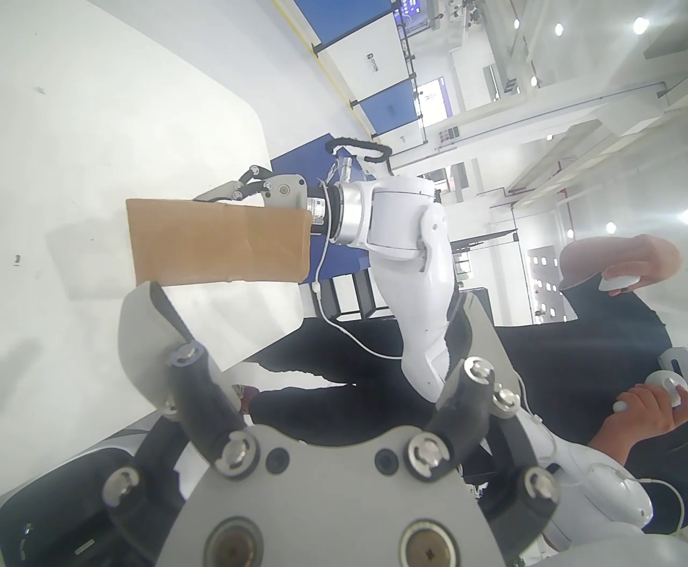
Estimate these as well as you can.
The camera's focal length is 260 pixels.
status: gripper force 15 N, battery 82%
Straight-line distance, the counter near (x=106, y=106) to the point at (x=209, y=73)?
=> 167 centimetres.
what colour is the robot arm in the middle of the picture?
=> it's mostly white.
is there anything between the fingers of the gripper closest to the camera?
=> no, the nearest gripper is open and doesn't seem to be holding anything.
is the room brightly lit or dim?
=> it's brightly lit, with several ceiling lights on.
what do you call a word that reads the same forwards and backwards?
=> it's called a palindrome.
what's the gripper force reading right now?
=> the gripper force is 15 N.
